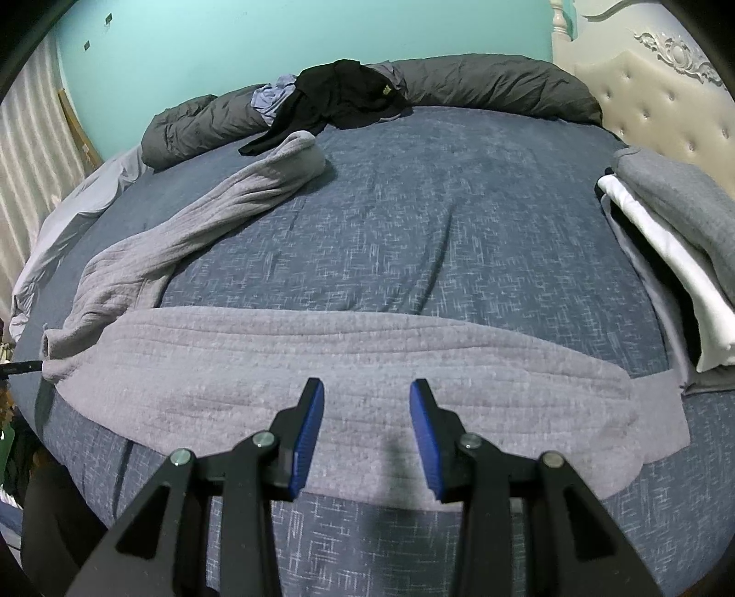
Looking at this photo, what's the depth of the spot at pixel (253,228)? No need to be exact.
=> approx. 16 inches
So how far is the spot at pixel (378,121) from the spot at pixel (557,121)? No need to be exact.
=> approx. 22 inches
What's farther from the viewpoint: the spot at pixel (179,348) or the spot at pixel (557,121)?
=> the spot at pixel (557,121)
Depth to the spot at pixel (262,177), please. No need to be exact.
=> approx. 16 inches
